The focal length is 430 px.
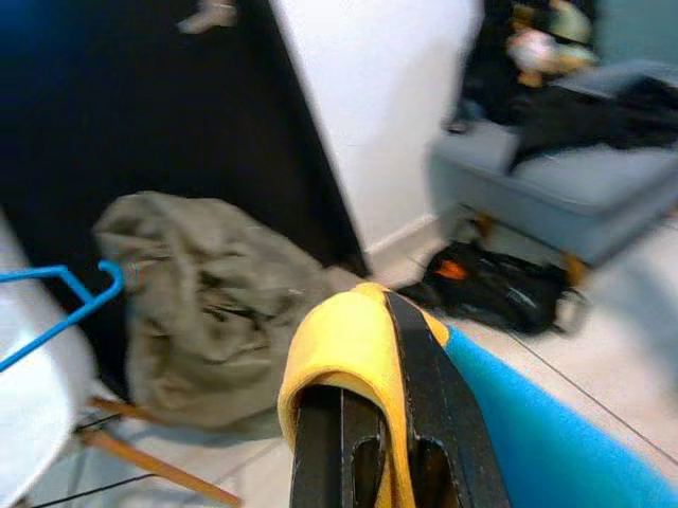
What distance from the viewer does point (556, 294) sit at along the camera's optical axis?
1.015m

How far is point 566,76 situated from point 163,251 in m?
1.014

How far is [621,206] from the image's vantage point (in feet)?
2.929

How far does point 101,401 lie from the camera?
0.882 m

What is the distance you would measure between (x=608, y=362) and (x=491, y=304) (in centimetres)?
26.6

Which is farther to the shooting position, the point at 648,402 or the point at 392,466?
the point at 648,402

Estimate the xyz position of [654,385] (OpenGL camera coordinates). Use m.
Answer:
(0.635, -0.282, -0.845)

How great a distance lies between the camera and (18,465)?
688mm

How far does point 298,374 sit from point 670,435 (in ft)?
3.302

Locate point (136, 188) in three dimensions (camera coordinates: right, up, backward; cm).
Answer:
(-46.9, 13.2, -98.7)

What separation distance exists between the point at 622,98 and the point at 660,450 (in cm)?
70.1

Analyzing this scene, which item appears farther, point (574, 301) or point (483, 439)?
point (574, 301)

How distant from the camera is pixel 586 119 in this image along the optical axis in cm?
90.1

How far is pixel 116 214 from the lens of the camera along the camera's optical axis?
0.985m

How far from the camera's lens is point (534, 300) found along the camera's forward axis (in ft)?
3.245

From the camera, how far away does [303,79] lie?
0.999m

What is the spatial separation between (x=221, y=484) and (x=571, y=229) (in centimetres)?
95.0

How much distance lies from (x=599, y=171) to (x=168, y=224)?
0.923 metres

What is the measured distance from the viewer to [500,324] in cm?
102.0

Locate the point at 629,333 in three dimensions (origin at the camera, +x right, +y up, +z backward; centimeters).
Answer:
(64.2, -19.4, -92.6)
